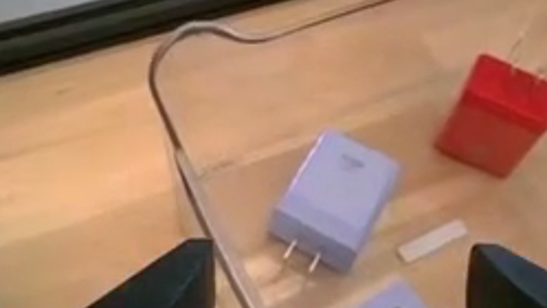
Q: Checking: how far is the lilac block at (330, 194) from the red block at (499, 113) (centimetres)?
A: 9.4cm
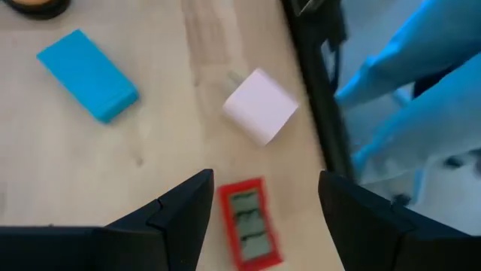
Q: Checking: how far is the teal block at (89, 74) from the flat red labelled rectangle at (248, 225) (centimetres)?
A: 15.5cm
